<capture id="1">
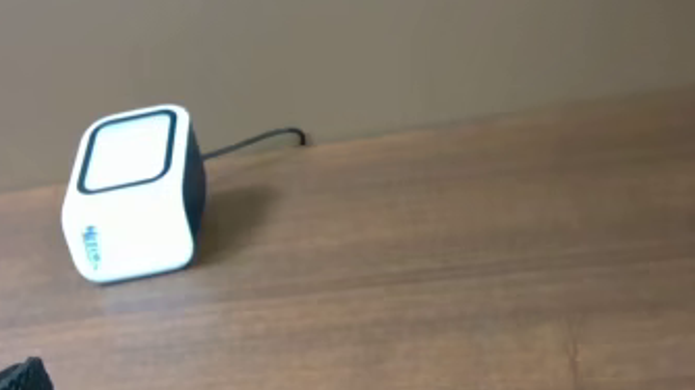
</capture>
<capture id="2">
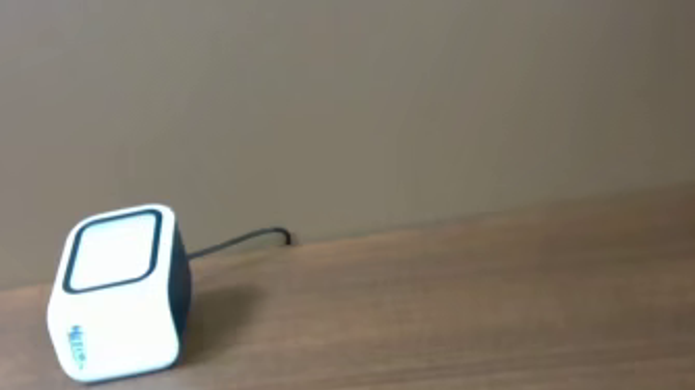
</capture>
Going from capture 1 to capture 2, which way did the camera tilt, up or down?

up

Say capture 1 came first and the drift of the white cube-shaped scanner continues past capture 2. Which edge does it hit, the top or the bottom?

the bottom

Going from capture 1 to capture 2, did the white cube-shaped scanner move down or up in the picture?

down

